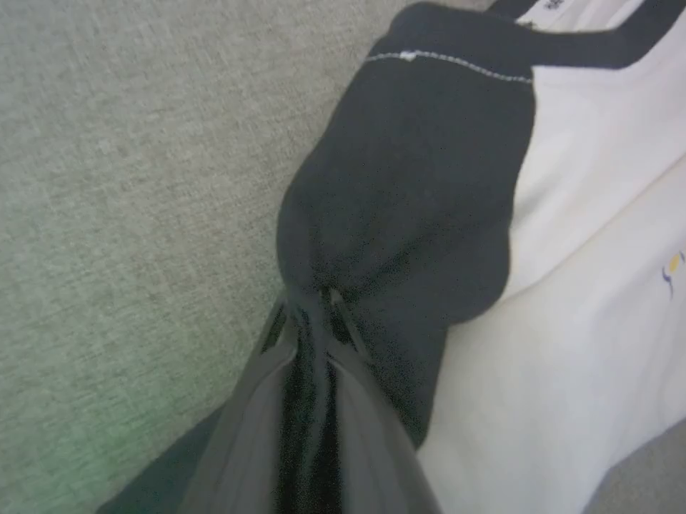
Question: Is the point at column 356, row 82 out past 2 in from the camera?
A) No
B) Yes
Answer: B)

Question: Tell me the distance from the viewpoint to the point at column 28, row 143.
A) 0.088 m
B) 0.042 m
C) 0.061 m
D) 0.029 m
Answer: A)

